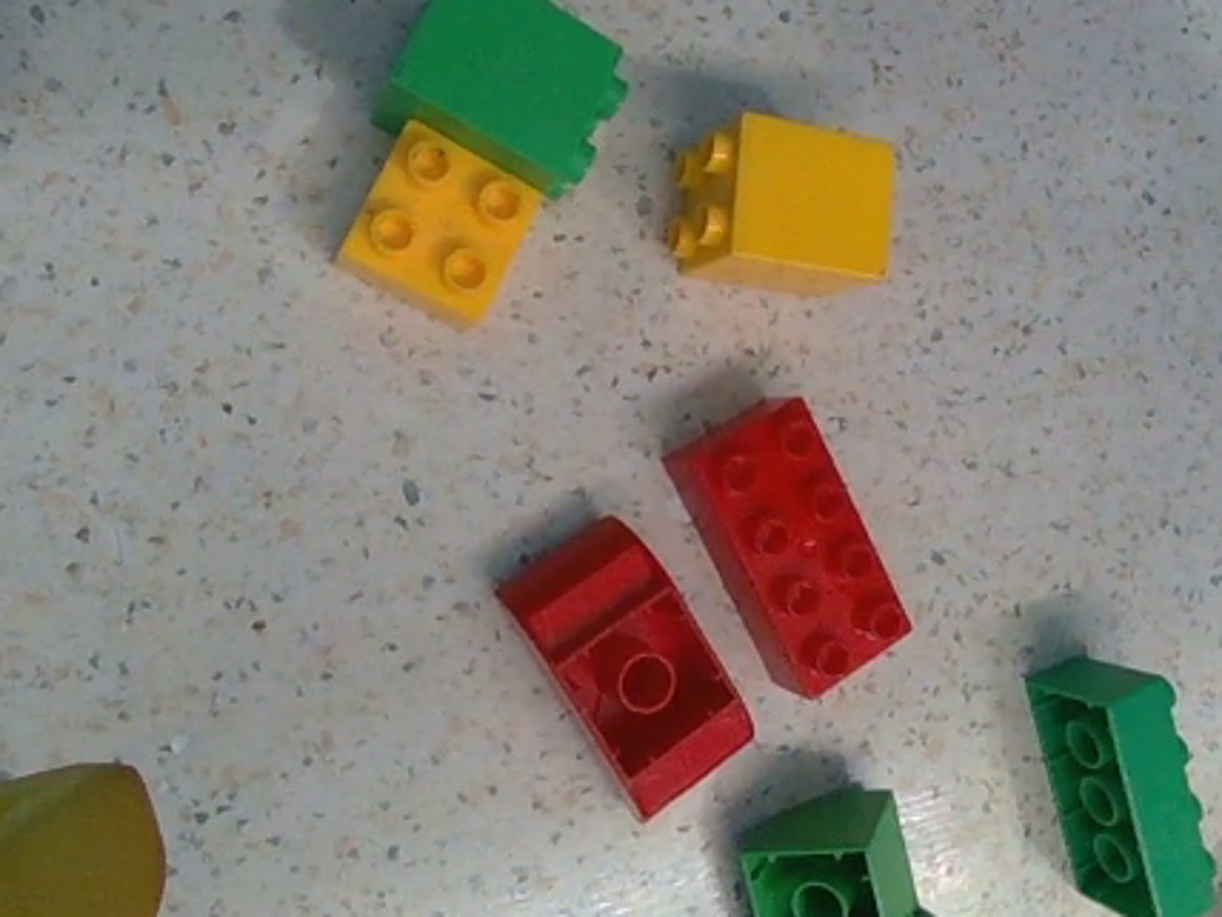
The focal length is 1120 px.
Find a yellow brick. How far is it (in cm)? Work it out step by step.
Pixel: (438, 221)
Edges: (405, 299), (479, 155)
Size in pixels = √((479 − 405)² + (299 − 155)²) = 162 px
Physical size ≈ 3.4 cm
Distance = focal length × physical size ÷ size in pixels = 1120 × 3.4 ÷ 162 = 23.5 cm
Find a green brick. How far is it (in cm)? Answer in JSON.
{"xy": [503, 69], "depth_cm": 22.0}
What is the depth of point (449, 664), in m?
0.244
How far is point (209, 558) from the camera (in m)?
0.227
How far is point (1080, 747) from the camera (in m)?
0.289
